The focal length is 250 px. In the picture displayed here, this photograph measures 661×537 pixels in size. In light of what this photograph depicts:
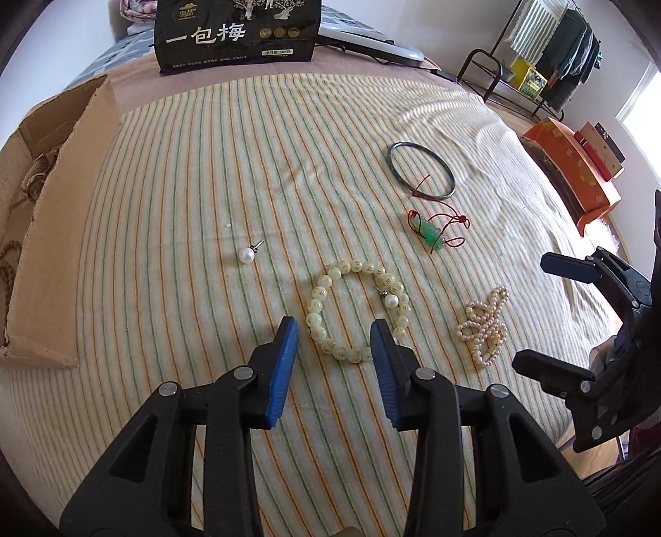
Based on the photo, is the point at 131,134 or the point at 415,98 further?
the point at 415,98

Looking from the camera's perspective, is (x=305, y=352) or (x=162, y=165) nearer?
(x=305, y=352)

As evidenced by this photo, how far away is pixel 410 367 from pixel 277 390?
0.047m

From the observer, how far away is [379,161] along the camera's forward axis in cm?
20.0

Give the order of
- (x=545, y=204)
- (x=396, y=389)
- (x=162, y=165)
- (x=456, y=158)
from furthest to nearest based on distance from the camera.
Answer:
1. (x=545, y=204)
2. (x=456, y=158)
3. (x=162, y=165)
4. (x=396, y=389)

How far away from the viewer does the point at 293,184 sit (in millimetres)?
169

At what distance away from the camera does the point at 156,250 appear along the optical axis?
127 millimetres

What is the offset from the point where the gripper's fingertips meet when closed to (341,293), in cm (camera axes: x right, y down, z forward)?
(0.5, -1.6, 1.1)

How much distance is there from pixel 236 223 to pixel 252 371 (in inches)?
3.83

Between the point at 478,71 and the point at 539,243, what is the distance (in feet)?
7.366

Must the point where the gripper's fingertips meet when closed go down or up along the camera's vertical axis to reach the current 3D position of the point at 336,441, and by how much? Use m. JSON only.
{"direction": "down", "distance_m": 0.057}

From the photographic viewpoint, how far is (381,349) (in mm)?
100

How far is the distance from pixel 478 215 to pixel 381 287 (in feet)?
0.436

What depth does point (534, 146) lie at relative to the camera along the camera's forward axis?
1.115m

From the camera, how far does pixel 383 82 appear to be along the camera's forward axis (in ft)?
0.966

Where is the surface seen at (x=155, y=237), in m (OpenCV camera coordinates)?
(-0.109, -0.014, 0.130)

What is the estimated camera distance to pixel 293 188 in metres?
0.168

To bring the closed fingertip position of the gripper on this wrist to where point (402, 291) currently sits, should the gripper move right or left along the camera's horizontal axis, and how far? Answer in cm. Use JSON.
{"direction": "right", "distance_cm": 4.3}

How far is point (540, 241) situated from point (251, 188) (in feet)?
0.961

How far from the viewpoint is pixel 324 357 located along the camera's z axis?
0.124 m

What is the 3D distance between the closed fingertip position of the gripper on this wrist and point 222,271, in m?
0.066

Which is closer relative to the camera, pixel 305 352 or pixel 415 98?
pixel 305 352

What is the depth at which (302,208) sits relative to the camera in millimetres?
162

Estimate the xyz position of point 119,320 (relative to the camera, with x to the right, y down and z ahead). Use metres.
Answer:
(-0.121, 0.034, 0.104)

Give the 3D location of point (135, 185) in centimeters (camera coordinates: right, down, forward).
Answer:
(-14.7, -5.6, 14.3)

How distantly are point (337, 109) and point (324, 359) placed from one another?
22.8cm

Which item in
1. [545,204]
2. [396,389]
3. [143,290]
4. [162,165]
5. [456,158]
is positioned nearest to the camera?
[396,389]
